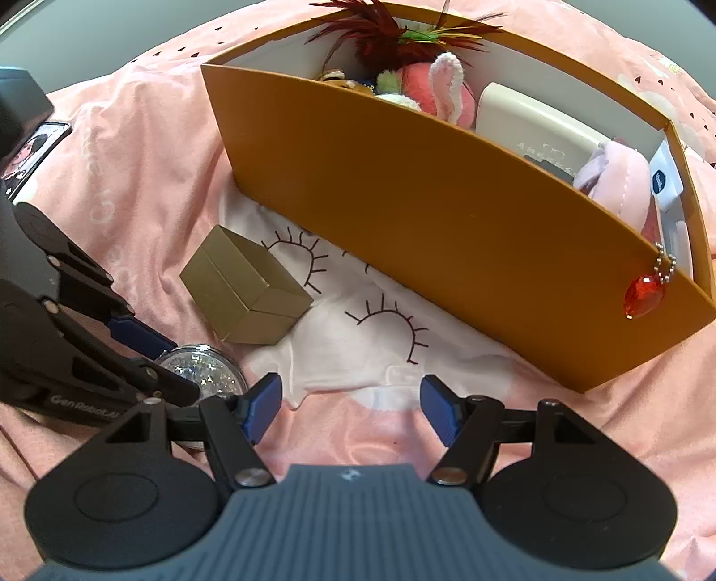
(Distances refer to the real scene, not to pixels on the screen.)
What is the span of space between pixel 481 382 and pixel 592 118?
24.5 centimetres

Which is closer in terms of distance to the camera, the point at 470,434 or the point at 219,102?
the point at 470,434

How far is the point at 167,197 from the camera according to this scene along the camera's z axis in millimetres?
220

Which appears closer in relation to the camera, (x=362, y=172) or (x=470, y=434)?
(x=470, y=434)

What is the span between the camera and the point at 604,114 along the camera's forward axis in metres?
0.190

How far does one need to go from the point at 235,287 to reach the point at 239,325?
21mm

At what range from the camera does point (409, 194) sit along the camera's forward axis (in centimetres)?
14.3

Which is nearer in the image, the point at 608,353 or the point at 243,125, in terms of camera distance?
the point at 608,353

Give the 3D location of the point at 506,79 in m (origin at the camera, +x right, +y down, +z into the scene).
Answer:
(0.138, -0.199, 0.229)

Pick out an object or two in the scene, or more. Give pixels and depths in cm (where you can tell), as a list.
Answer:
- large orange storage box (447,214): 13.8 cm
- phone (35,148)
- compact (206,368): 18.9 cm
- red gem charm (645,291)

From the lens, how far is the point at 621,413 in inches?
5.05

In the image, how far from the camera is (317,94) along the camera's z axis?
12.6cm

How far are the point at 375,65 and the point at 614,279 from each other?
0.269 m

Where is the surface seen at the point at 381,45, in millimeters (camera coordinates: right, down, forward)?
(26, -227, 233)

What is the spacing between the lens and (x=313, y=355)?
20.9cm

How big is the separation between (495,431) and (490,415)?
0.012 m

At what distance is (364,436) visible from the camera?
0.183m

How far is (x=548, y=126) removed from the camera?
220mm
